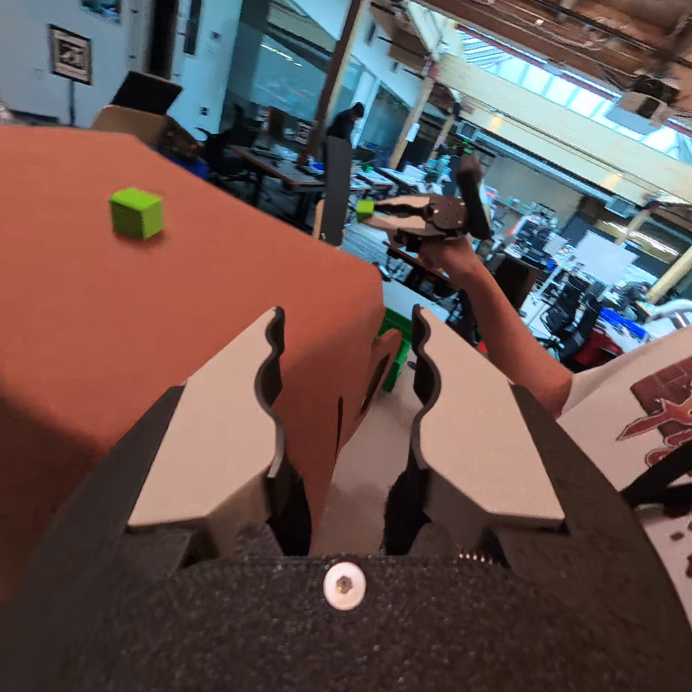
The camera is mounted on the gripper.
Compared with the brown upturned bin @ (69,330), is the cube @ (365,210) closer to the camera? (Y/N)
N

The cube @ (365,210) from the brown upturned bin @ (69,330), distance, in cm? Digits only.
44.5

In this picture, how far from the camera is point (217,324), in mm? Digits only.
221

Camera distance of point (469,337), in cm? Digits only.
140.4

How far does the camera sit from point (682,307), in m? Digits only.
3.681

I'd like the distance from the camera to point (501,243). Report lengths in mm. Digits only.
3771

